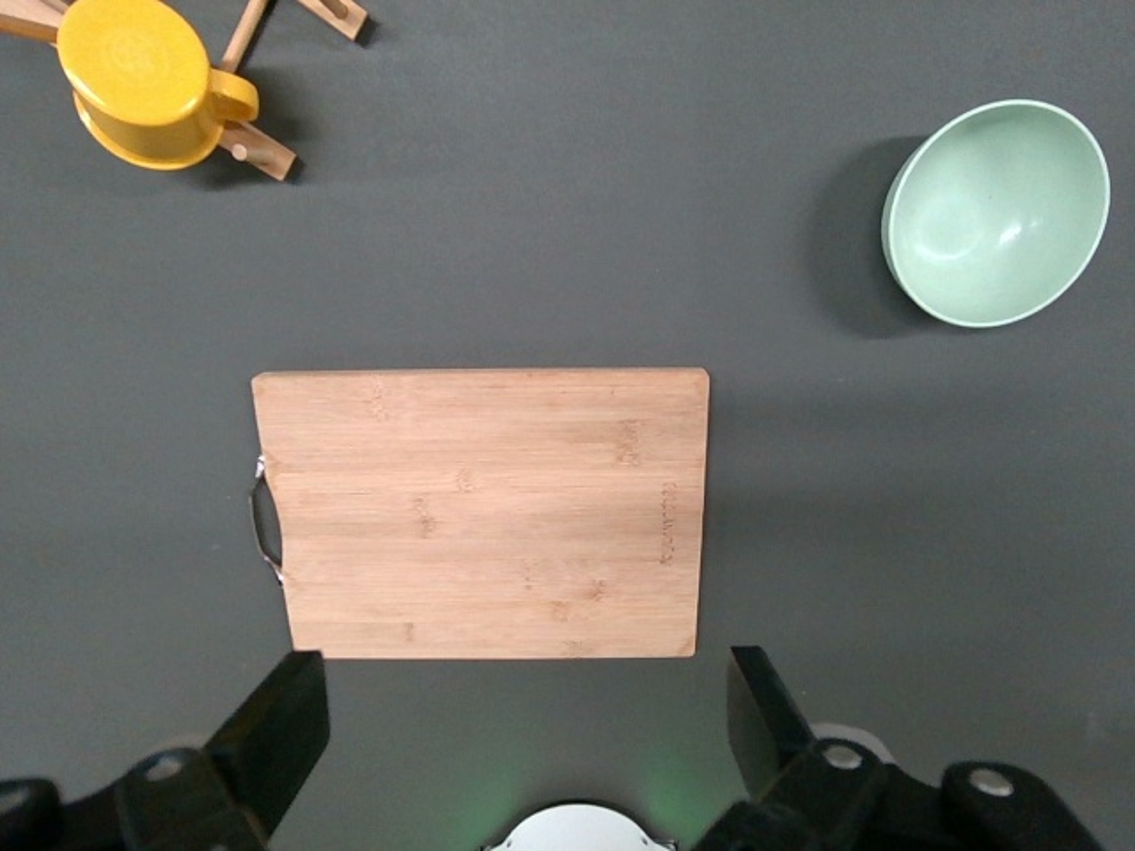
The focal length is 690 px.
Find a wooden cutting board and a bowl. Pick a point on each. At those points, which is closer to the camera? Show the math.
Wooden cutting board: at (470, 513), depth ≈ 52.3 cm
Bowl: at (995, 213), depth ≈ 46.0 cm
Depths: 46.0 < 52.3
Answer: bowl
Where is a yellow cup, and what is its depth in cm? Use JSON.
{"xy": [151, 98], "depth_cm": 35.6}
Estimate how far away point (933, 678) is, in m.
0.58
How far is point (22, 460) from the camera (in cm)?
52.4
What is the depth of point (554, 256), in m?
0.48
